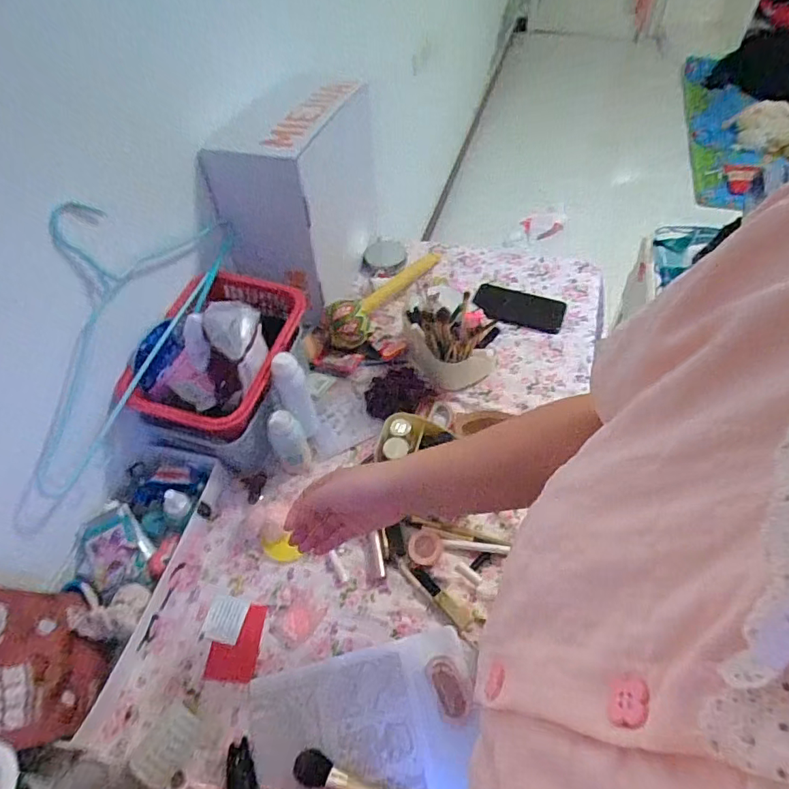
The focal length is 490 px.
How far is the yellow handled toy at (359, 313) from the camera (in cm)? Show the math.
Opposite edges: (323, 322), (440, 260)
Actual size ~ 24.0 cm
Apparent size = sqrt((440 - 323)**2 + (322 - 260)**2) = 132 px
Depth = focal length * actual size / apparent size = 490 * 24.0 / 132 = 89.1 cm
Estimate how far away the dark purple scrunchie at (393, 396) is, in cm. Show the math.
Opposite edges: (370, 416), (417, 374)
Actual size ~ 9.9 cm
Apparent size = sqrt((417 - 370)**2 + (416 - 374)**2) = 63 px
Depth = focal length * actual size / apparent size = 490 * 9.9 / 63 = 77.0 cm
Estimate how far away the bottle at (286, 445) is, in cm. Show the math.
Opposite edges: (273, 411), (302, 473)
Actual size ~ 9.2 cm
Apparent size = sqrt((302 - 273)**2 + (473 - 411)**2) = 68 px
Depth = focal length * actual size / apparent size = 490 * 9.2 / 68 = 66.3 cm
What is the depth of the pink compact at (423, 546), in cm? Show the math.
Opposite edges: (425, 529), (425, 567)
Actual size ~ 4.7 cm
Apparent size = 567 - 529 = 38 px
Depth = focal length * actual size / apparent size = 490 * 4.7 / 38 = 60.6 cm
